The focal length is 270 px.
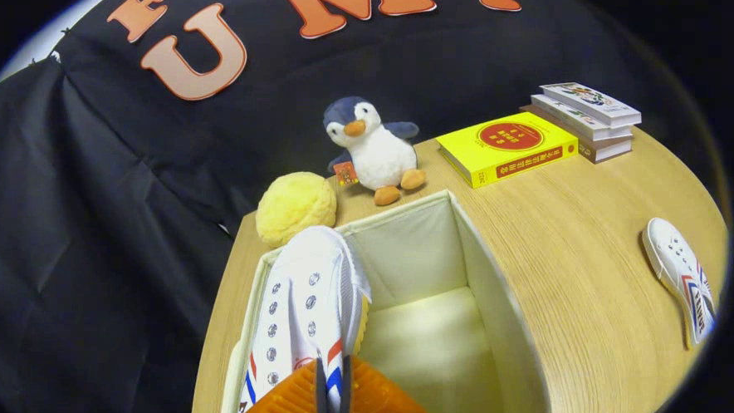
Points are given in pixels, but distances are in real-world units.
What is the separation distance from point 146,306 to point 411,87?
3.445 ft

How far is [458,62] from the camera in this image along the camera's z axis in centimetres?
59.6

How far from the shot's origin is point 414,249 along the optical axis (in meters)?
0.262

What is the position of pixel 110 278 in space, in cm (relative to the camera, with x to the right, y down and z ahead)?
(-72.6, 20.0, 49.3)

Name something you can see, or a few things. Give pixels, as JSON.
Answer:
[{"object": "light wooden tabletop", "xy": [580, 254]}]

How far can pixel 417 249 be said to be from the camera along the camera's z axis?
0.861 feet

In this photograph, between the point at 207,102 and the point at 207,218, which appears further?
the point at 207,218

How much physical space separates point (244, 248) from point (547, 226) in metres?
0.631

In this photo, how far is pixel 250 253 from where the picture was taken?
1.883 ft

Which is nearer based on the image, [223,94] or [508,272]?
[508,272]

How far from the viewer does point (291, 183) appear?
18.34 inches

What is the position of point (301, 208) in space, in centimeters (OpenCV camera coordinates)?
(-10.7, 0.3, 44.3)

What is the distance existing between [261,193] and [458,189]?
24.18 inches

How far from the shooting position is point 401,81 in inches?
25.04

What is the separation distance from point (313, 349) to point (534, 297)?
0.876 ft

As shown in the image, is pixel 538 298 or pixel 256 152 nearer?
pixel 538 298

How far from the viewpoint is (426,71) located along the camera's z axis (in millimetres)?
617

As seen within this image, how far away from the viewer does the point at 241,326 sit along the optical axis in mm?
379
